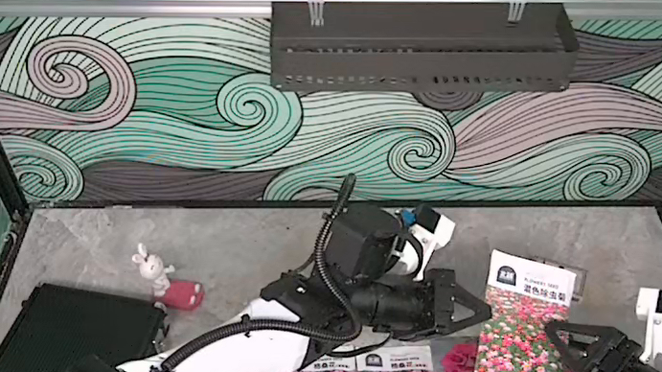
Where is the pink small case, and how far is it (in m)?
(180, 293), 1.102 m
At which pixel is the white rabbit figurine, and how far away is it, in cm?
(152, 266), 104.7 cm
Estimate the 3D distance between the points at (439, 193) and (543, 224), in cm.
19.1
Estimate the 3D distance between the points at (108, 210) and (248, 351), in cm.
75.1
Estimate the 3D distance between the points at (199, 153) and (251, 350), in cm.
68.9
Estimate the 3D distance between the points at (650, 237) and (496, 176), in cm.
27.8
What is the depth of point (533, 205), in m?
1.261
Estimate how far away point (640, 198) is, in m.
1.274
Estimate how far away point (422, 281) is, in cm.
75.5
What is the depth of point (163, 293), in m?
1.097
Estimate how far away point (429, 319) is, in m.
0.729
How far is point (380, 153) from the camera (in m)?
1.206
